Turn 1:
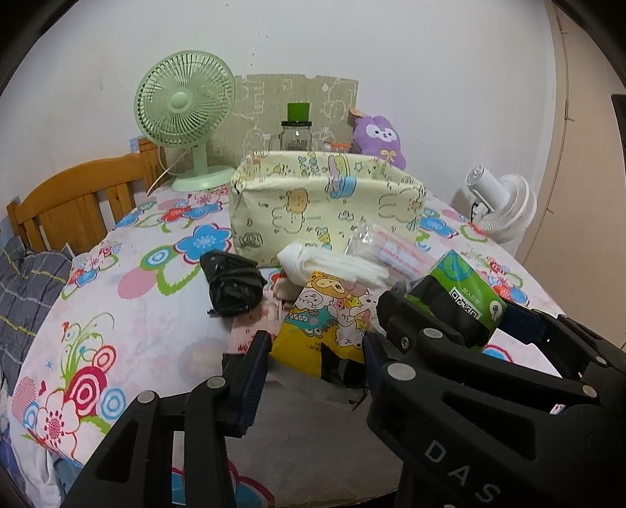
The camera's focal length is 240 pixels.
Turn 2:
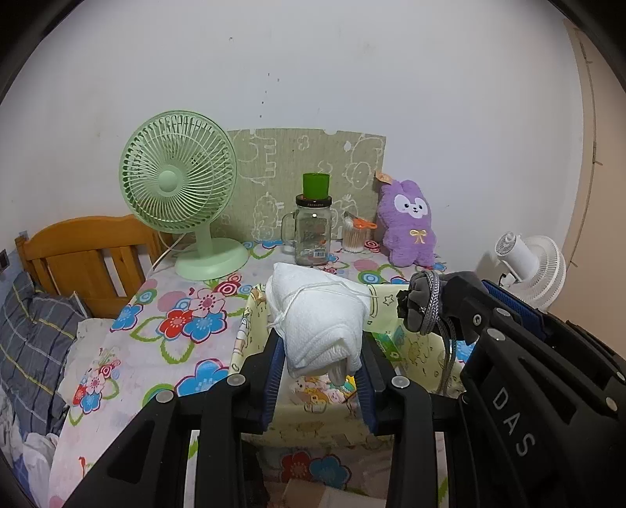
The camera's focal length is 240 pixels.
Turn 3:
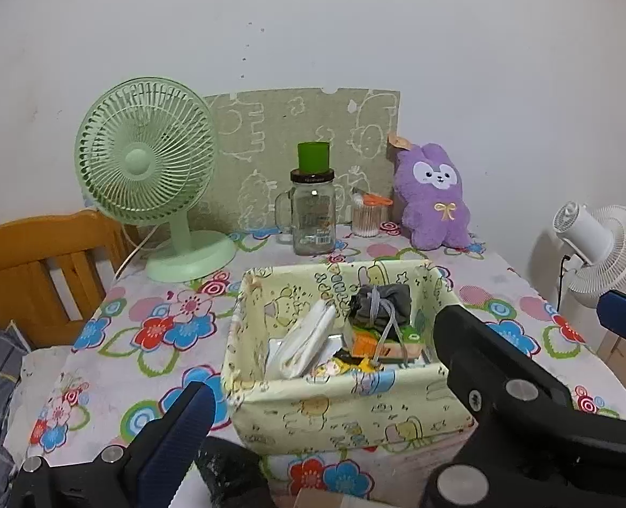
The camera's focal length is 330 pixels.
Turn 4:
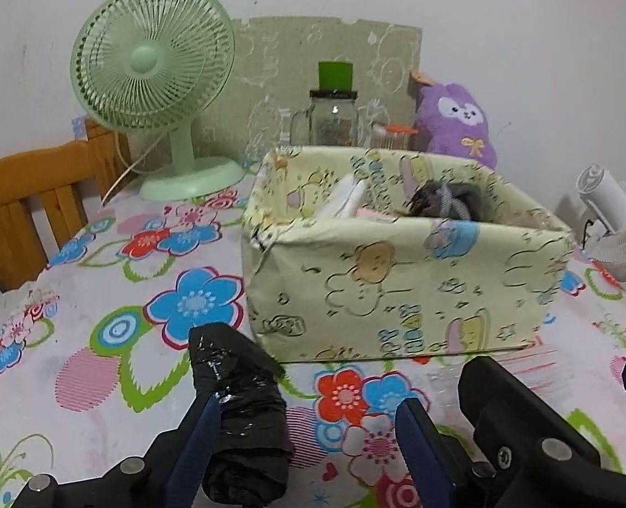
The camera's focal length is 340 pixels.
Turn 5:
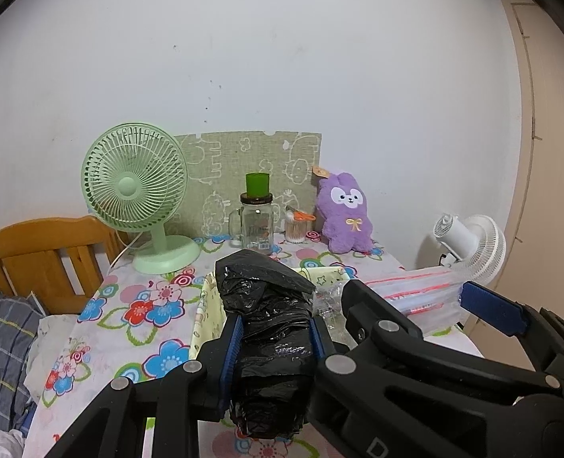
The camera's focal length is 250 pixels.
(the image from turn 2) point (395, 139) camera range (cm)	51.1
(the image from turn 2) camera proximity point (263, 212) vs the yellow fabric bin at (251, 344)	yellow fabric bin at (251, 344)
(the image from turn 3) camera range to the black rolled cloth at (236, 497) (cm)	17.4
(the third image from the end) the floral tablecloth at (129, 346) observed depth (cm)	37.0
